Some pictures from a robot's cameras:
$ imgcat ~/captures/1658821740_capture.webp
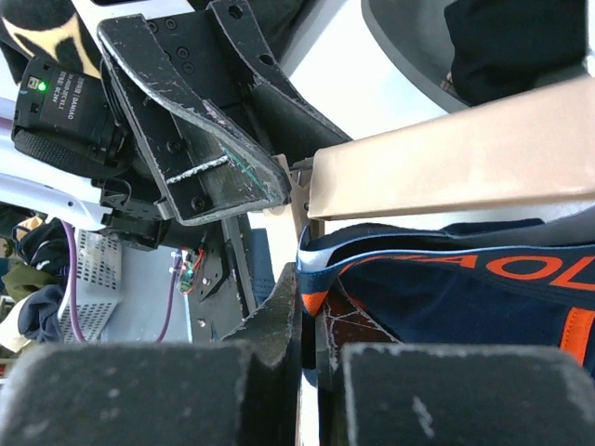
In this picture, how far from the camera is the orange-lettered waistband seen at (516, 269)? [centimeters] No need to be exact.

13

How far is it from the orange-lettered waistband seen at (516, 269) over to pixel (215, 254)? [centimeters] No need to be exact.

44

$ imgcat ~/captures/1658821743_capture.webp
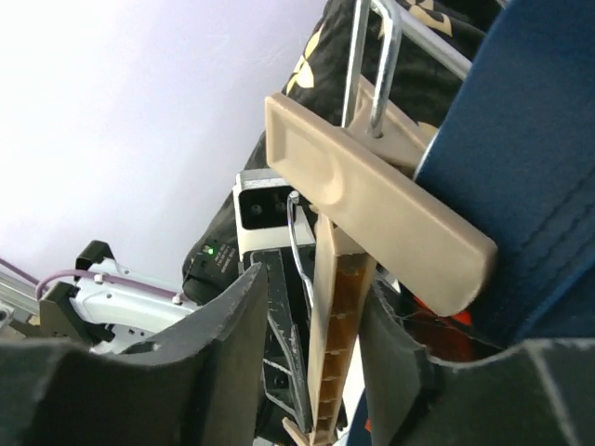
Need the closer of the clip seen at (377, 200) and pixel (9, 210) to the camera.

clip seen at (377, 200)

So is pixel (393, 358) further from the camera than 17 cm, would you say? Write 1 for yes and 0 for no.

0

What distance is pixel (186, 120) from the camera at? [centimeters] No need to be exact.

79

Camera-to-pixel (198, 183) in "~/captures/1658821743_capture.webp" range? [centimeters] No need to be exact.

84

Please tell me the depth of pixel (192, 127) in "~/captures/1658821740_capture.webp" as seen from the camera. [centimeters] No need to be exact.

18

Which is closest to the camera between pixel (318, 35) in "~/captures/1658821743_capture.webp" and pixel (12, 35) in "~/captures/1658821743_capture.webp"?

pixel (318, 35) in "~/captures/1658821743_capture.webp"

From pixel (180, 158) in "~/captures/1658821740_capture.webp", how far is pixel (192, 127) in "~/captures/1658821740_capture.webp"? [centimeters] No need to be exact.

2

